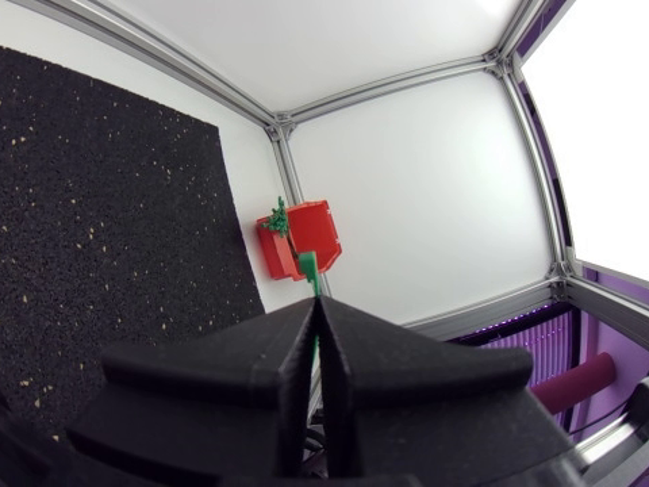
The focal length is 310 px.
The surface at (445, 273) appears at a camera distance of 85.5 centimetres.
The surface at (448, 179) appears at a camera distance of 82.1 centimetres.
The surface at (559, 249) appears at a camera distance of 73.6 centimetres.
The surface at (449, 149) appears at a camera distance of 81.0 centimetres.
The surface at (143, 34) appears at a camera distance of 31.1 centimetres.
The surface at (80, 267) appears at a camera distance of 21.5 centimetres.
